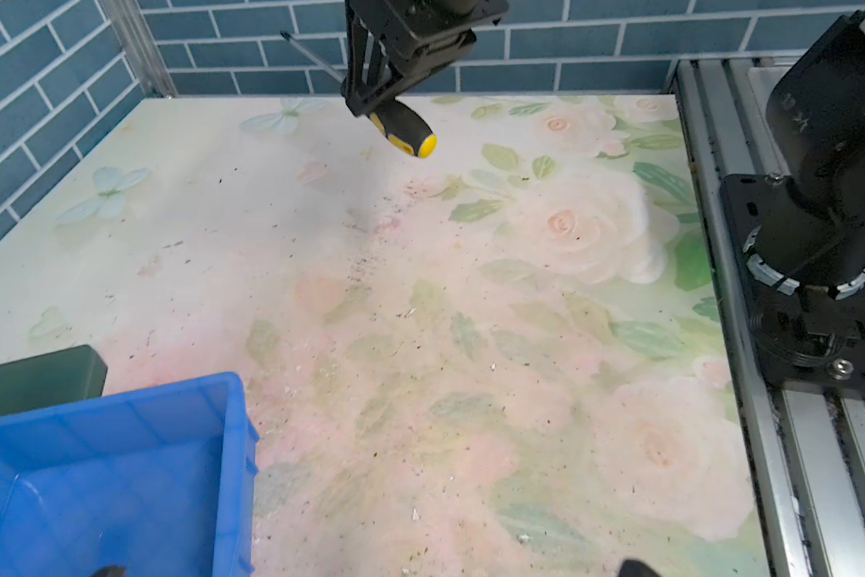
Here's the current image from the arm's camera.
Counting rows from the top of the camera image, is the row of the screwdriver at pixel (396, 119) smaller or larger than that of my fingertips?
The row number is smaller for the screwdriver at pixel (396, 119).
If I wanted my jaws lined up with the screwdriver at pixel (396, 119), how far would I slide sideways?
Roughly 2.2 centimetres to the right.
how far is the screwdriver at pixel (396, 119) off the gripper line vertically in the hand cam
2.9 centimetres up in the wrist view.
